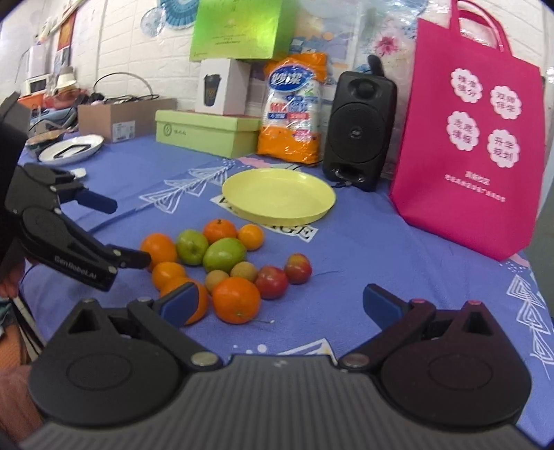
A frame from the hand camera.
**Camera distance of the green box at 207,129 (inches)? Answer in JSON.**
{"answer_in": 22.0}

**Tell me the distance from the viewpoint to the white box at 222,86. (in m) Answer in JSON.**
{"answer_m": 0.556}

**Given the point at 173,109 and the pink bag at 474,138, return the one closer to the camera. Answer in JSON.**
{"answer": "pink bag at 474,138"}

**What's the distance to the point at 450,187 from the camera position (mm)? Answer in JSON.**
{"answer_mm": 358}

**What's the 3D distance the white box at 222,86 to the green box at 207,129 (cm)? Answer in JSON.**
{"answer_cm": 11.7}

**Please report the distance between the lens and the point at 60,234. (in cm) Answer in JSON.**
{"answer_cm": 13.5}

